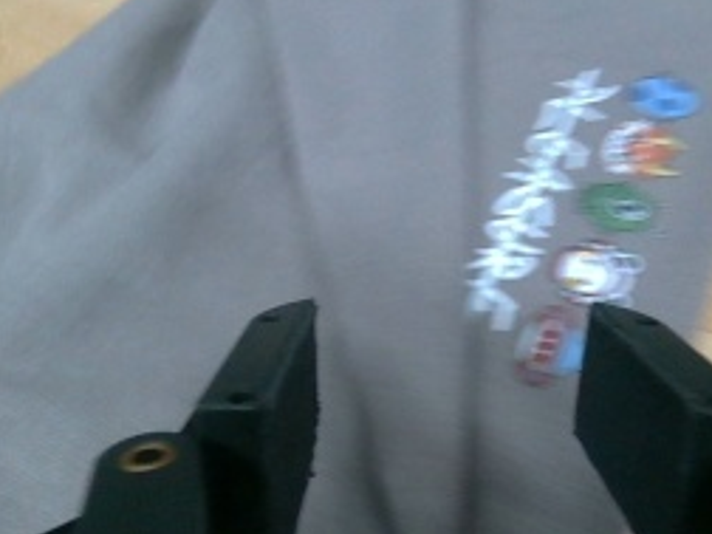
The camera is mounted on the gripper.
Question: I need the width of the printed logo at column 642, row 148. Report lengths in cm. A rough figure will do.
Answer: 2 cm

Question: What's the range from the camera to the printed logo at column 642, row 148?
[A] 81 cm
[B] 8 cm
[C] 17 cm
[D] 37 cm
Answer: C

